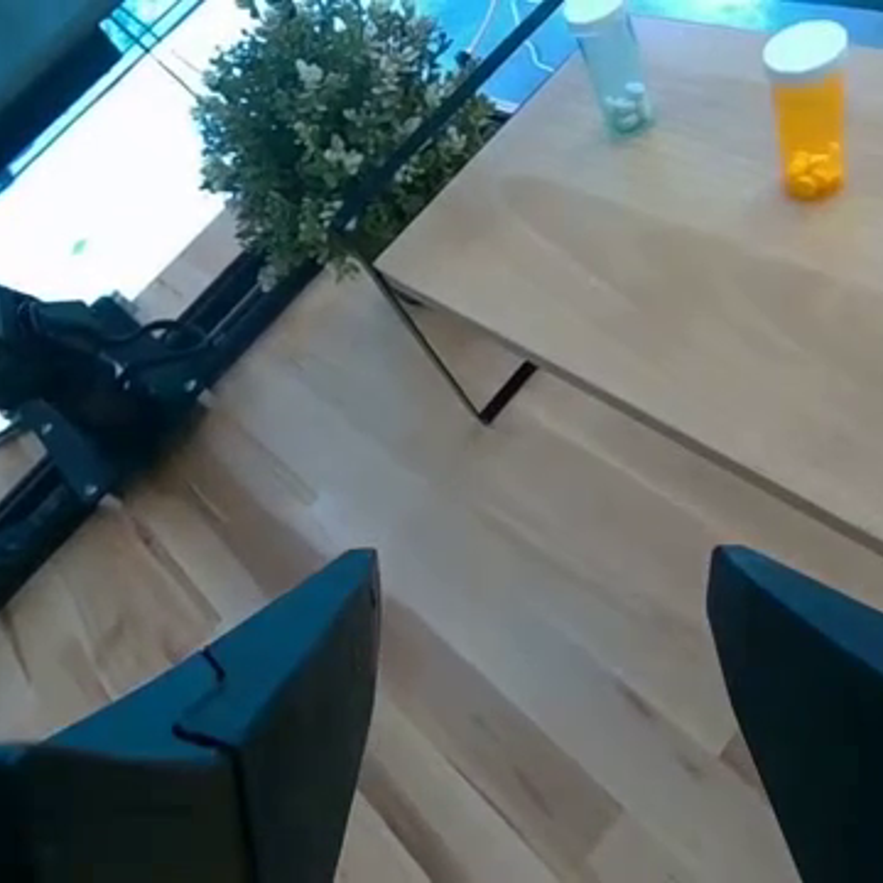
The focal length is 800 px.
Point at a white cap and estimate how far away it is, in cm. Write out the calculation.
Pixel: (805, 50)
Opposite edges: (764, 51), (844, 51)
Span in pixels = 844 - 764 = 80 px
Actual span ~ 2.6 cm
Depth = focal length * actual span / span in pixels = 800 * 2.6 / 80 = 26.0 cm
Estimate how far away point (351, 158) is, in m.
0.43
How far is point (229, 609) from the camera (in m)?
0.51
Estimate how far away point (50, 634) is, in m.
0.56
